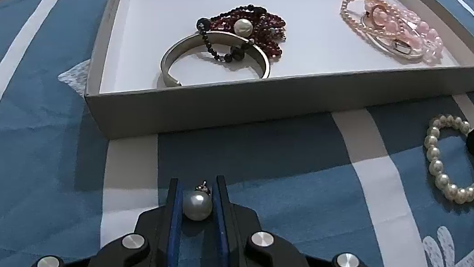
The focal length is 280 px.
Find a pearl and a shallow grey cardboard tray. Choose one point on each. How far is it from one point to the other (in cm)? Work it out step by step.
Pearl: pixel (196, 202), depth ≈ 11.9 cm
Shallow grey cardboard tray: pixel (121, 114), depth ≈ 13.5 cm
Difference across the image ≈ 5.4 cm
Depth difference = 13.5 − 11.9 = 1.6 cm
Total distance = √(difference across the image² + depth difference²) = √(5.4² + 1.6²) = 5.6 cm
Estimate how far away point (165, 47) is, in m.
0.201
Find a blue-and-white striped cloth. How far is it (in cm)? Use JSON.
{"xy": [3, 169], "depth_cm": 14.1}
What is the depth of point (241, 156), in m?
0.141
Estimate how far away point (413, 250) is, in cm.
9.7
